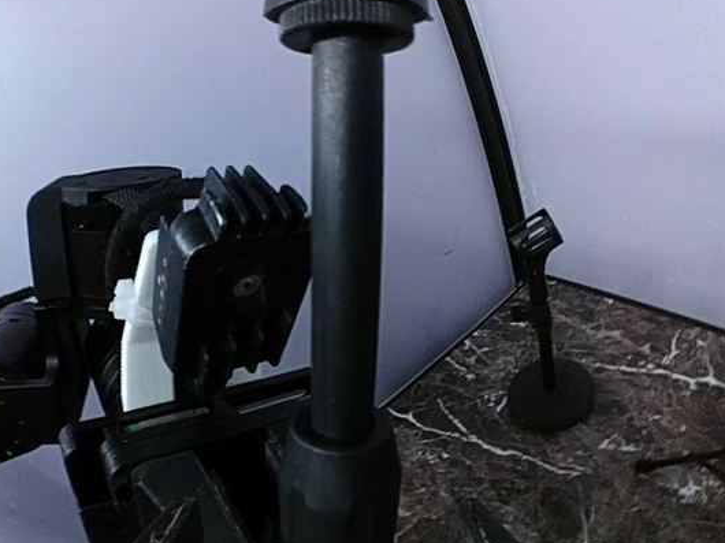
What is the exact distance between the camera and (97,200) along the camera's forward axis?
165mm

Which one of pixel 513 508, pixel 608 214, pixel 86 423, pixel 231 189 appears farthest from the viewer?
pixel 608 214

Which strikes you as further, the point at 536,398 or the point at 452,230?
the point at 452,230

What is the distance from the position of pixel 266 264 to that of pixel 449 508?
1.515ft

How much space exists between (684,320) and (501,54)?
0.463 metres

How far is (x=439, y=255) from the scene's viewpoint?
0.711m

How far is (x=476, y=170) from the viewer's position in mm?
723

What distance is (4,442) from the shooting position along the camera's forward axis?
168 millimetres

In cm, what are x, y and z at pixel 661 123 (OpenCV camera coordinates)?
(37.1, -18.3, 48.2)

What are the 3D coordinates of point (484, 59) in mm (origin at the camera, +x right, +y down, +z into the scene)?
(190, -321, 651)

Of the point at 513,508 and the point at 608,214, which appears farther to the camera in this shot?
the point at 608,214

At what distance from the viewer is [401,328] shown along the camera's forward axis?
695 millimetres

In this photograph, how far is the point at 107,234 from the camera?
6.61 inches

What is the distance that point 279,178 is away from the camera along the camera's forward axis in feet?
1.767

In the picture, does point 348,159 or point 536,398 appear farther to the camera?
point 536,398

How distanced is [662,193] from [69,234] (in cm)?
64.0

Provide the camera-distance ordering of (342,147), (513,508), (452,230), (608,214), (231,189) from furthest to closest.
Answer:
(452,230) > (608,214) > (513,508) > (231,189) > (342,147)

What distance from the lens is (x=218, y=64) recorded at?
0.466 meters

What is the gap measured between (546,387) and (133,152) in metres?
0.547

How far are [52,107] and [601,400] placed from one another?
0.696 m

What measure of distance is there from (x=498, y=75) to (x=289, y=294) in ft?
2.148

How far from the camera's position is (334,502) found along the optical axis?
0.073 meters

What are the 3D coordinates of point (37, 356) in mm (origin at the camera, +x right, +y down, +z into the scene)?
(-150, 39, 179)
